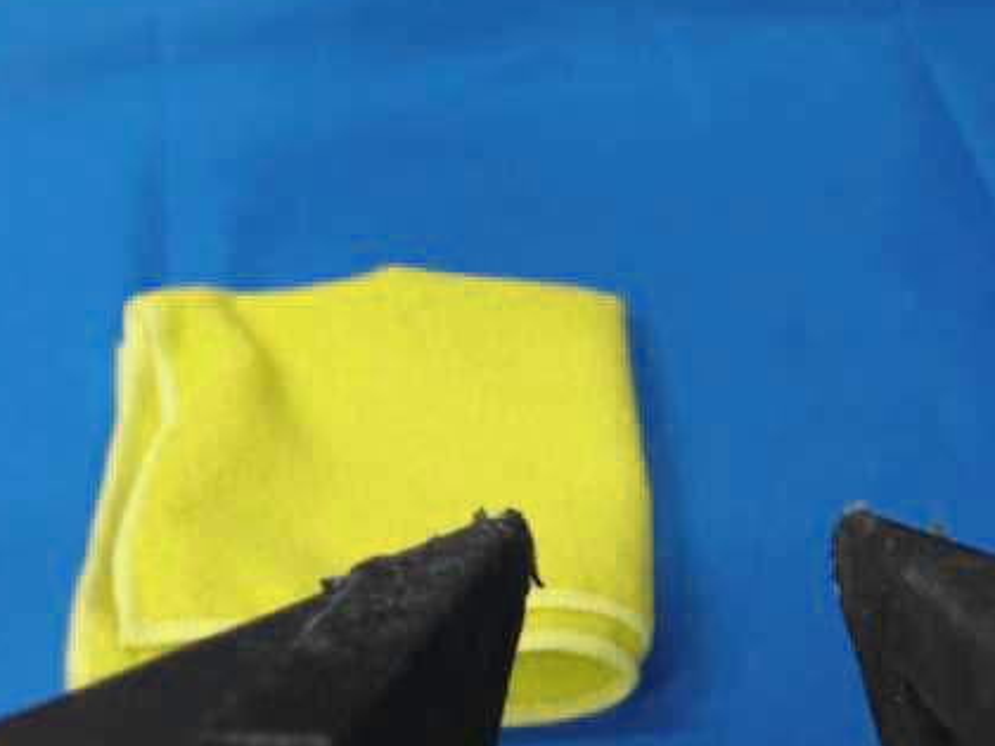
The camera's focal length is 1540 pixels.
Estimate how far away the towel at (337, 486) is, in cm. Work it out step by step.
Actual span ≈ 14.5 cm
Edges: (104, 466), (649, 513)
Apparent span = √((649 − 104)² + (513 − 466)²) = 547 px
Distance = focal length × actual span ÷ apparent span = 1540 × 14.5 ÷ 547 = 40.8 cm
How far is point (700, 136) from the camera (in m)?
0.54
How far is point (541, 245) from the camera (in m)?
0.50
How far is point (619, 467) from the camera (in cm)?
42.1
